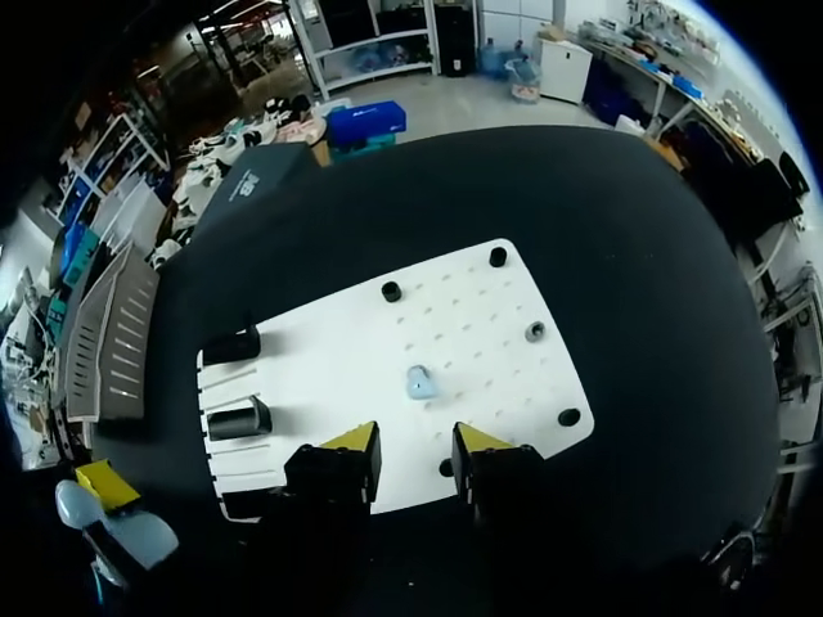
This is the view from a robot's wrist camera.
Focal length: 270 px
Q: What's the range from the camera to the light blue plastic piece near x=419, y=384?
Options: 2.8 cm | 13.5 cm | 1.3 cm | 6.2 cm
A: 13.5 cm
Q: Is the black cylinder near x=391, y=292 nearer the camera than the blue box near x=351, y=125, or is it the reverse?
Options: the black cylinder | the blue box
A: the black cylinder
